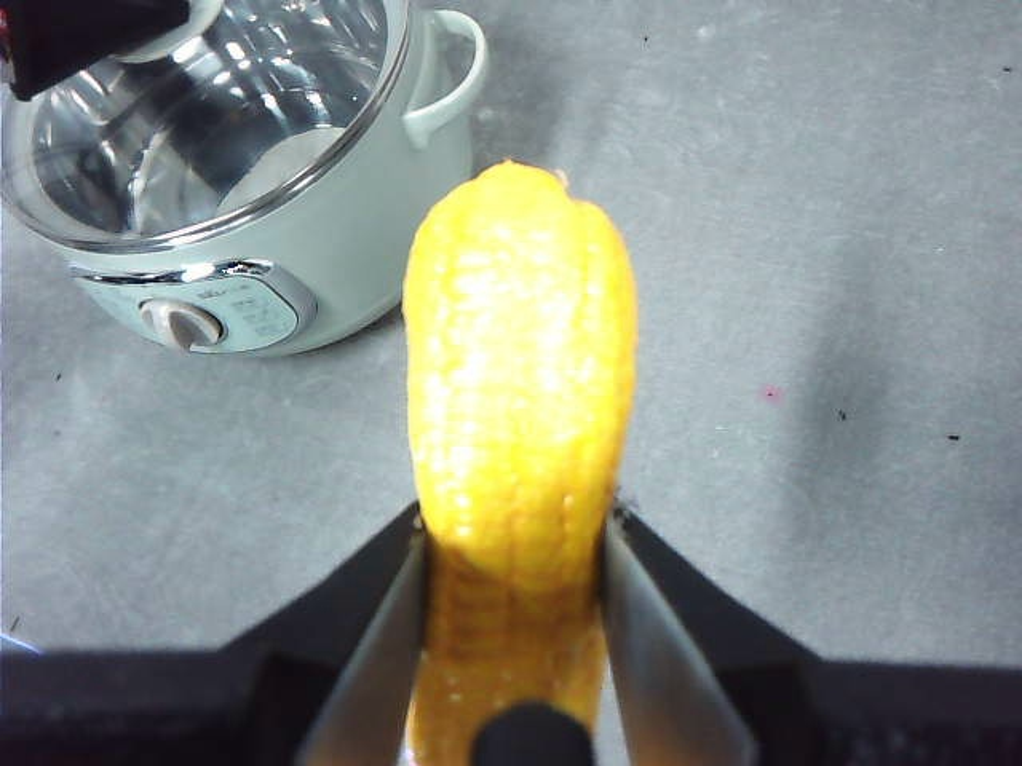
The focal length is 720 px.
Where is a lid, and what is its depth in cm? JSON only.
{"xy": [147, 152], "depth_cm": 46.9}
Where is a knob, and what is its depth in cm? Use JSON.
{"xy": [186, 327], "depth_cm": 38.6}
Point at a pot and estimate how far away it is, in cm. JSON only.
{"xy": [232, 179], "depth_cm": 49.8}
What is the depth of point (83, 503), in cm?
43.8
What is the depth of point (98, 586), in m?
0.416
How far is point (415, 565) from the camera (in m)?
0.108
